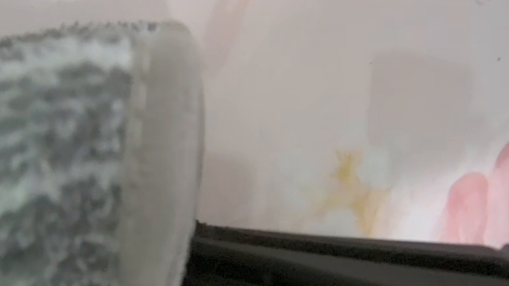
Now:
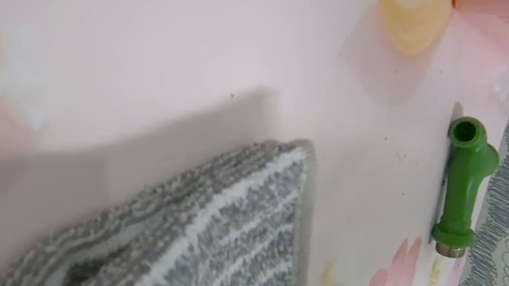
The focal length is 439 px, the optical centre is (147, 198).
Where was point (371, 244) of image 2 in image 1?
[438, 132]
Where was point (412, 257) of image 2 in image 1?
out of view
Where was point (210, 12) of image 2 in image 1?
out of view
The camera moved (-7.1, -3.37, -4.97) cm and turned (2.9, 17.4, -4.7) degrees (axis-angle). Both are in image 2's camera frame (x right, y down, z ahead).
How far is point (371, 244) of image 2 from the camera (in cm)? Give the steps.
Same point in image 1: (438, 132)
Lens distortion: small
Corrected for the turn = (438, 132) rotated by (-2.9, -17.4, 4.7) degrees = (276, 178)
Disparity in x = 276 − 371 = -95 px
Pixels from centre = 276 − 147 = 129 px
Depth = (focal length × move right − pixels from centre × move ahead) ÷ disparity = (439 × (-7.1) − 129 × (-4.97)) ÷ (-95) = (-3116.9 − (-641.13)) ÷ (-95) = -2475.77 ÷ (-95) = 26.1 cm
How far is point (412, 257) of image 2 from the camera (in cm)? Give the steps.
Same point in image 1: out of view, so can't triangulate
Depth ≈ 33.3 cm
